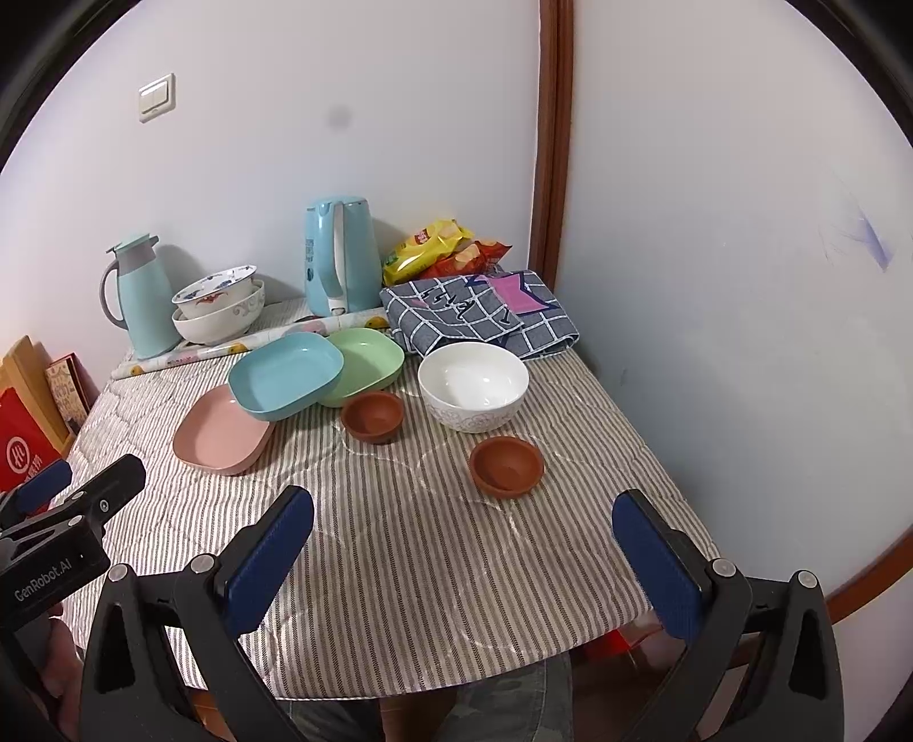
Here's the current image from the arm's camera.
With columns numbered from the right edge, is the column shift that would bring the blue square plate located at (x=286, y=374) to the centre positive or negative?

negative

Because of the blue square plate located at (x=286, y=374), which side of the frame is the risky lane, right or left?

left

